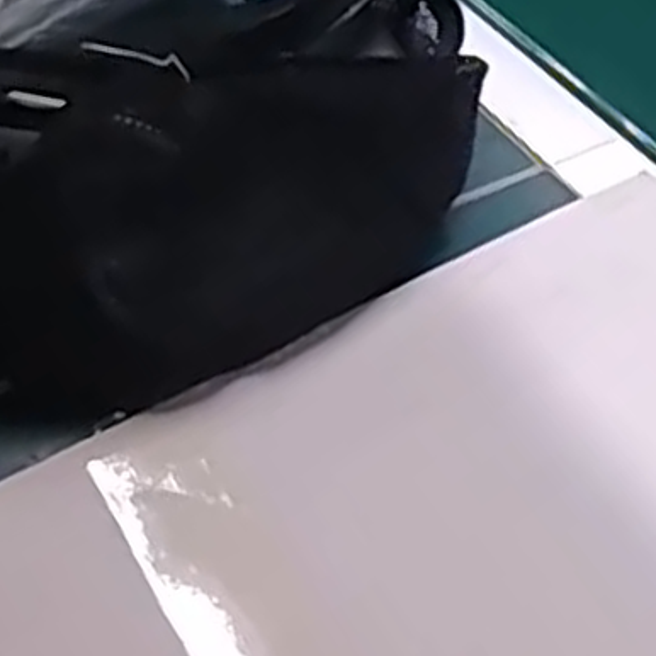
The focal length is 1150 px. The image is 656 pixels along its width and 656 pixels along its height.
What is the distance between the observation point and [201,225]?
402mm

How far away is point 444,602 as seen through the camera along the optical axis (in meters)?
0.365

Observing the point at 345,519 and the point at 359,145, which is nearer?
the point at 345,519

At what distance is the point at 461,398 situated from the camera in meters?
0.403

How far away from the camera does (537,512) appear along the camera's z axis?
0.384m

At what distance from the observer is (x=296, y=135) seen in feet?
1.337

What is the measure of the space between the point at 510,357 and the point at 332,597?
107 mm

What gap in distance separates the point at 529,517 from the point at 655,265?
0.377 feet

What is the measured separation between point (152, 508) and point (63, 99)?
0.137 metres

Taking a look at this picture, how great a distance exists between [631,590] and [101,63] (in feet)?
0.782

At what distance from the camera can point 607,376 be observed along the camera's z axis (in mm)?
412

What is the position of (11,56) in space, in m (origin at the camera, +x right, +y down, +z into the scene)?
(-0.111, -0.095, 0.388)

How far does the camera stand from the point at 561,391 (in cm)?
40.7

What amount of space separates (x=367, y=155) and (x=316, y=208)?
28mm

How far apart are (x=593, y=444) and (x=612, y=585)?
1.87 inches

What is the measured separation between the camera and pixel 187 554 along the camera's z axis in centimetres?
36.3

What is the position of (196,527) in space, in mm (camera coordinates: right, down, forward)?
(-42, 62, 368)

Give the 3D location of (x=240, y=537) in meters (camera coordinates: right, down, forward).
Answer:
(-0.028, 0.065, 0.368)

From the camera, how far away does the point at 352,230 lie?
1.394 feet

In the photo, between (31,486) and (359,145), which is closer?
(31,486)
